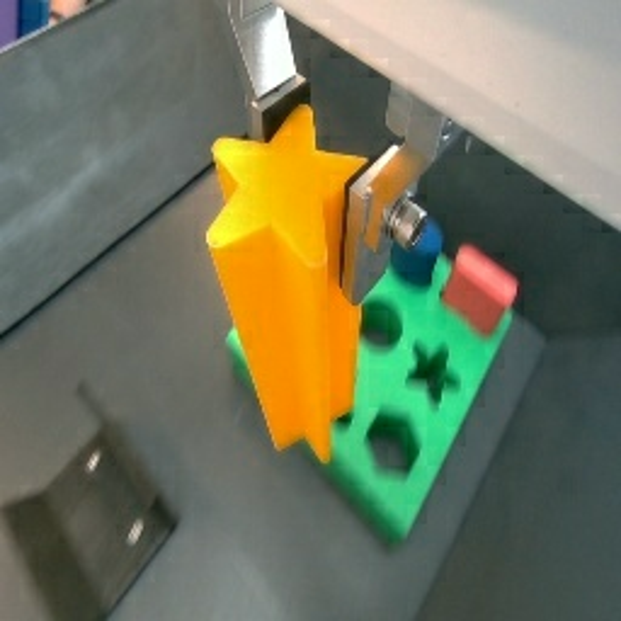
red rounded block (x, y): (483, 287)
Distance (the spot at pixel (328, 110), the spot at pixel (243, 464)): 39.5 centimeters
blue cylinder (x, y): (418, 263)
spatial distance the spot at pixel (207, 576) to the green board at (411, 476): 20.4 centimeters
